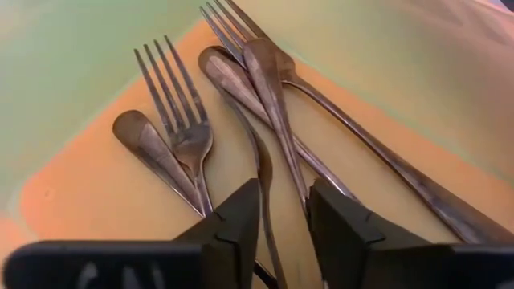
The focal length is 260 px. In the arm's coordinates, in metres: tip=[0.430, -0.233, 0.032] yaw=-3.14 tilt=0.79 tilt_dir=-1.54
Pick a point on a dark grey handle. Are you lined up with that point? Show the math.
Dark grey handle: pixel (267, 189)
Spot straight below the gripper: (282, 201)
Gap right in the image: about -0.007 m
Gap up in the image: about 0.006 m
Image right, in the arm's axes = (cos(yaw), sin(yaw)) = (cos(-3.14), sin(-3.14)) = (-1.000, -0.002)
Image up, in the arm's axes = (-sin(yaw), cos(yaw)) = (0.002, -1.000)
Move = gap right * image right + gap up * image up = -0.007 * (-1.000, -0.002) + 0.006 * (0.002, -1.000) = (0.007, -0.006) m
New position = tip + move = (0.430, -0.233) + (0.007, -0.006) = (0.437, -0.239) m
Distance to move = sqrt(0.007^2 + (-0.006)^2) = 0.009 m
Lined up (within 0.02 m)? 0.009 < 0.02, so yes
